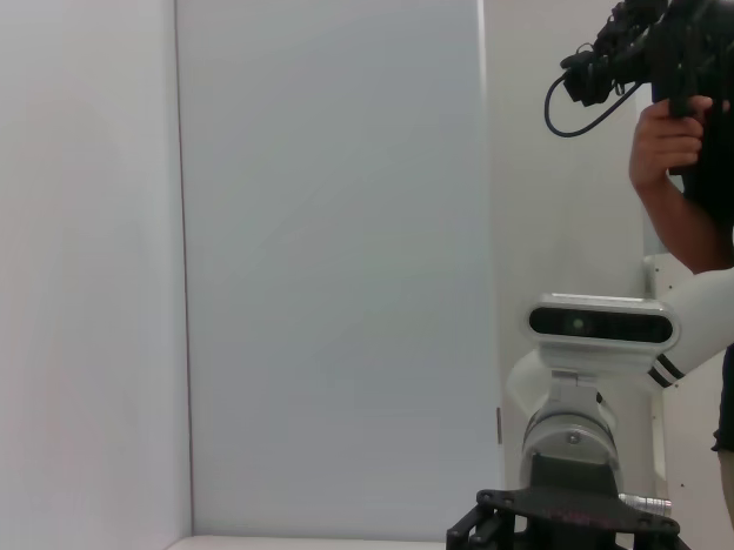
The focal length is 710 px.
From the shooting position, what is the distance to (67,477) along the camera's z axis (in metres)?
0.69

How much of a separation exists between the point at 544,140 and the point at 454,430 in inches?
35.50

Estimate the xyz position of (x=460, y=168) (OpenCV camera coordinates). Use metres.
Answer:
(0.110, -0.126, 0.850)

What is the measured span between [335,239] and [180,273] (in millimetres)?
204

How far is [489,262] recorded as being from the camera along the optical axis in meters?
0.84

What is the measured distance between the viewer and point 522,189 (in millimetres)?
1575

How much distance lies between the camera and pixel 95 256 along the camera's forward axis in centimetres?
73.3

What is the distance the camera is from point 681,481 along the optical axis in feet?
5.08

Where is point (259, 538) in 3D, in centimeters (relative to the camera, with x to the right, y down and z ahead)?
(-13.3, 32.8, 89.2)

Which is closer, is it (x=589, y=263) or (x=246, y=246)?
(x=246, y=246)

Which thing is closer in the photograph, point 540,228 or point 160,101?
point 160,101

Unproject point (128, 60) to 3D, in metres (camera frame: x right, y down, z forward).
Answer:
(-0.261, -0.236, 0.790)

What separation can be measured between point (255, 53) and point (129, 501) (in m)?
0.54

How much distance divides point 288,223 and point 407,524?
1.289 feet

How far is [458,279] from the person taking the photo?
2.794 feet

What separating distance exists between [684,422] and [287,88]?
1.16 metres

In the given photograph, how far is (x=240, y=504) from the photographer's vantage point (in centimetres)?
90.6

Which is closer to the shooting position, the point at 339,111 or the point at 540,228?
the point at 339,111

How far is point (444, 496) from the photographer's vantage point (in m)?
0.86

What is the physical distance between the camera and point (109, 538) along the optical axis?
0.75m

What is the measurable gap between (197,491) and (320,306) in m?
0.29
